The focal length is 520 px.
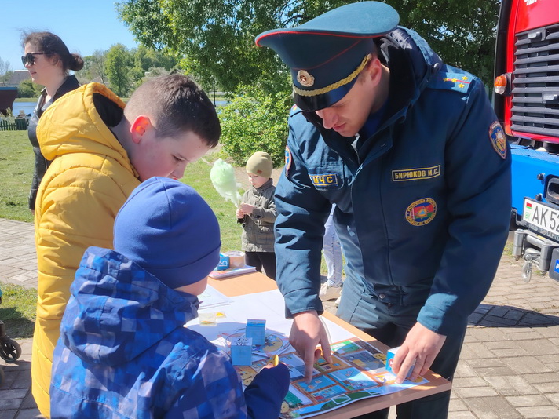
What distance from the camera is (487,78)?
31.2 feet

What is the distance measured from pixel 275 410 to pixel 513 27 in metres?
4.21

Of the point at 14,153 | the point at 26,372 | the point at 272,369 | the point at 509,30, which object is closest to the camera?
the point at 272,369

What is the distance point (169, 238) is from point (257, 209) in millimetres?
3199

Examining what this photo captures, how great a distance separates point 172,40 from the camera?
48.1 ft

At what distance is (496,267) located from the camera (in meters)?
1.70

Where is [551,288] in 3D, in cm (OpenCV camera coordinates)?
(263, 76, 505)

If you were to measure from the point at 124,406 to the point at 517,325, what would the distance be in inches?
152

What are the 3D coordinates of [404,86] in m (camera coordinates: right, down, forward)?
(0.40, -0.39, 1.66)

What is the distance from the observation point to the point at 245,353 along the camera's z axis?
6.01ft

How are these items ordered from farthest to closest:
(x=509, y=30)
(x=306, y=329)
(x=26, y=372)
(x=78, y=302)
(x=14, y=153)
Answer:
(x=14, y=153) > (x=509, y=30) > (x=26, y=372) > (x=306, y=329) > (x=78, y=302)

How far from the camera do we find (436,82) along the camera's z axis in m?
1.70

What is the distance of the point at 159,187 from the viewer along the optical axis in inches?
48.5

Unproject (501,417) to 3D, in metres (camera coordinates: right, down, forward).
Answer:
(1.28, 1.20, 3.02)

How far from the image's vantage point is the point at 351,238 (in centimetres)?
198

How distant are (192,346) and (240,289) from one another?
4.84 ft

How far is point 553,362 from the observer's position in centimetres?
364

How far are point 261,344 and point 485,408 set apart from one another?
1829 mm

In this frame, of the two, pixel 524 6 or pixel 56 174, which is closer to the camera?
pixel 56 174

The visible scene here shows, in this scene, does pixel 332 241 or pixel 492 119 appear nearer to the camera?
pixel 492 119

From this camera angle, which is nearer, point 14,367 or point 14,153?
point 14,367

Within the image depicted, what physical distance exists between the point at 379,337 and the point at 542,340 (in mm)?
2474

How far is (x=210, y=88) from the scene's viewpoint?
16213 mm
